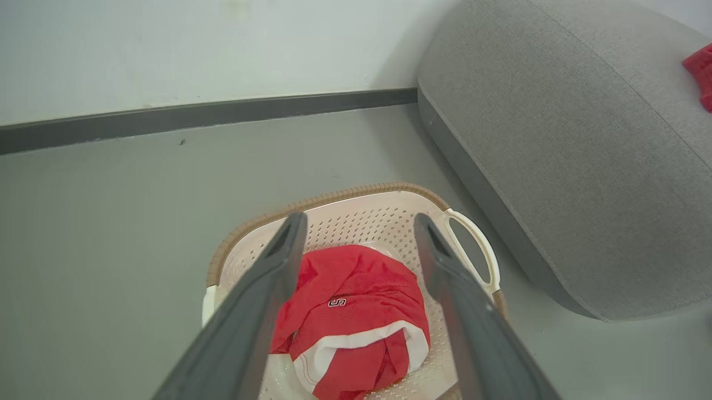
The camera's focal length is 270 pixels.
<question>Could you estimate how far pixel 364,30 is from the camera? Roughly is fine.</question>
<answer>45 centimeters</answer>
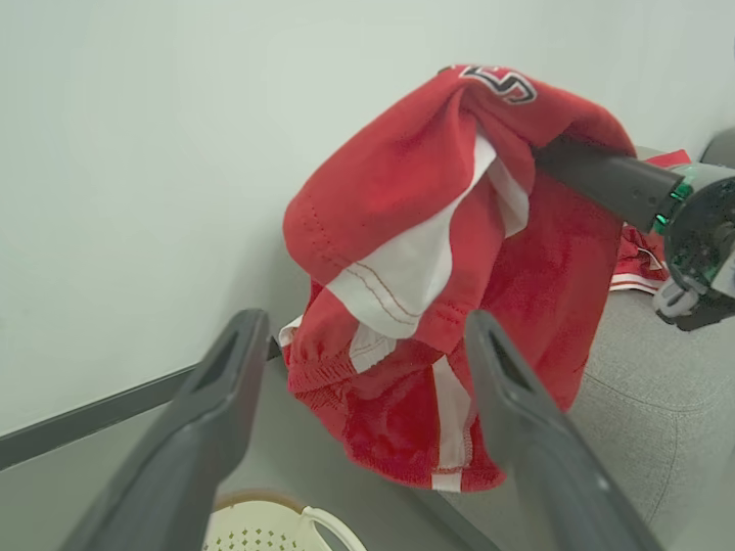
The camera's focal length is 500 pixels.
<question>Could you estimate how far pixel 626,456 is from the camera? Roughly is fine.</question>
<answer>41 centimeters</answer>
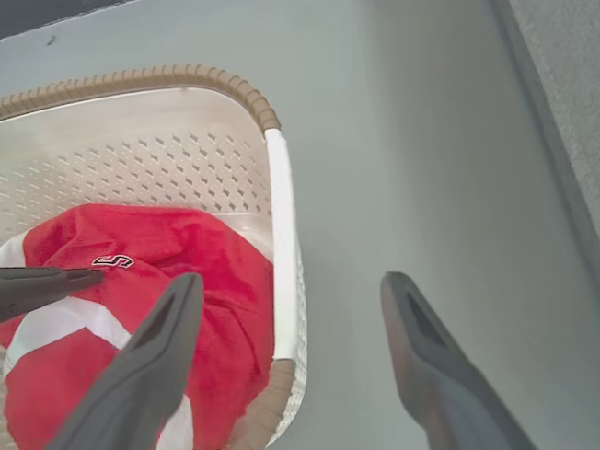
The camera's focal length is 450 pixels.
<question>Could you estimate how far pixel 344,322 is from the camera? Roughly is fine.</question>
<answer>34 centimeters</answer>
